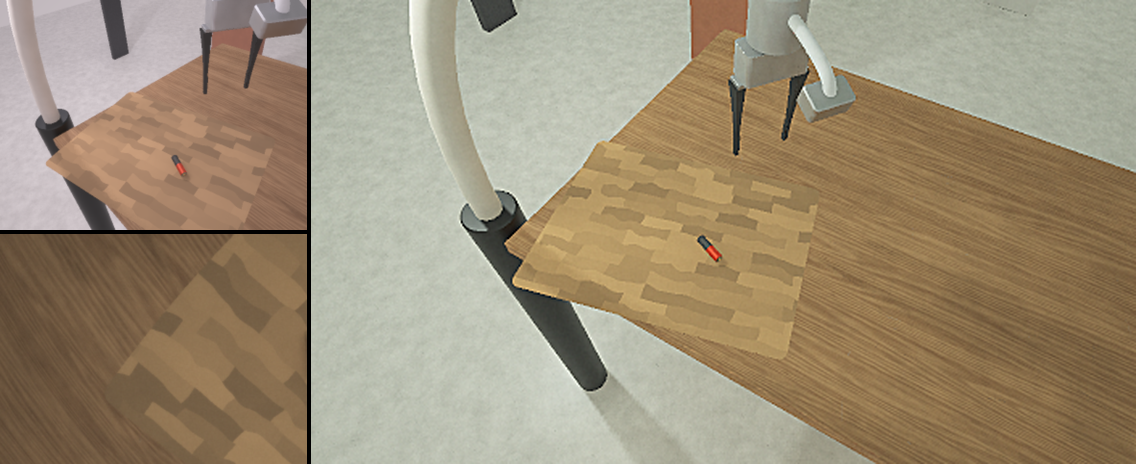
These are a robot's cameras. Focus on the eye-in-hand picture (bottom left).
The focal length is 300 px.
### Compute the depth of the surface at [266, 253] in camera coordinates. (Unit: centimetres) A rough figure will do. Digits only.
28

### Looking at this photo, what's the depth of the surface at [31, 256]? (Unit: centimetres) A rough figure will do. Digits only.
33

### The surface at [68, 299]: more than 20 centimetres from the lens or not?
Yes.

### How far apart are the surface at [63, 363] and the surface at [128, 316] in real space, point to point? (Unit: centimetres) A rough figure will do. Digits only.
9

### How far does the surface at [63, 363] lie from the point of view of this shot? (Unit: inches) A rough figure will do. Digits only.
13

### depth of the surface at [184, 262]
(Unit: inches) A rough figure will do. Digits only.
12

